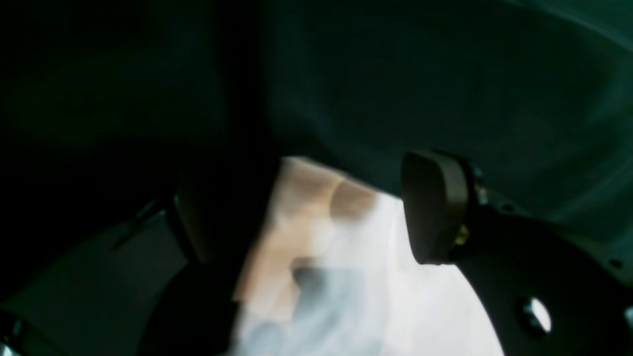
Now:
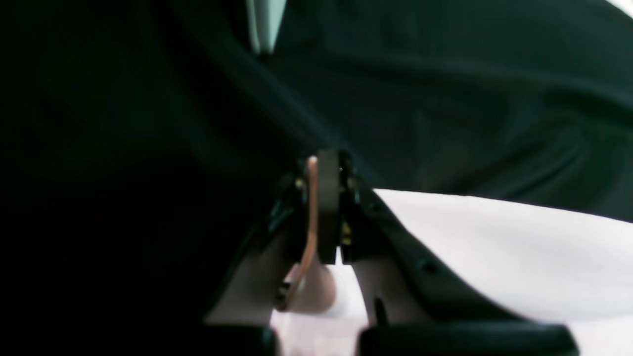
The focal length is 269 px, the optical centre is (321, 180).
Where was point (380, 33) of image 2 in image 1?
out of view
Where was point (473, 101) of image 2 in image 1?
[569, 54]
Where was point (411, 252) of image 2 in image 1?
on the gripper
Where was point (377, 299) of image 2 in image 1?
on the gripper
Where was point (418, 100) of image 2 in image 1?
[501, 45]
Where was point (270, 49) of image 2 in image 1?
out of view
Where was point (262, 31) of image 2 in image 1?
out of view
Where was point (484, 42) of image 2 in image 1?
out of view
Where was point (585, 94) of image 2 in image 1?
out of view
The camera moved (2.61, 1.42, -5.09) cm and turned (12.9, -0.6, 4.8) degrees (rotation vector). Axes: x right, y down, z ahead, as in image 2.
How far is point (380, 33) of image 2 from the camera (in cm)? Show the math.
Same point in image 1: out of view, so can't triangulate
Estimated depth ~ 26.1 cm
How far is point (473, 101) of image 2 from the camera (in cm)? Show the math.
Same point in image 1: (569, 54)
Lens distortion: small
Corrected for the turn = (569, 54) rotated by (-12.9, 0.6, -4.8) degrees = (546, 103)
Shift in x = 546 - 473 = 73 px
Pixels from centre = 546 - 321 = 225 px
Depth = (focal length * move right - pixels from centre * move ahead) / shift = (269 * 2.61 - 225 * (-5.09)) / 73 = (702.09 - (-1145.25)) / 73 = 1847.34 / 73 = 25.3 cm
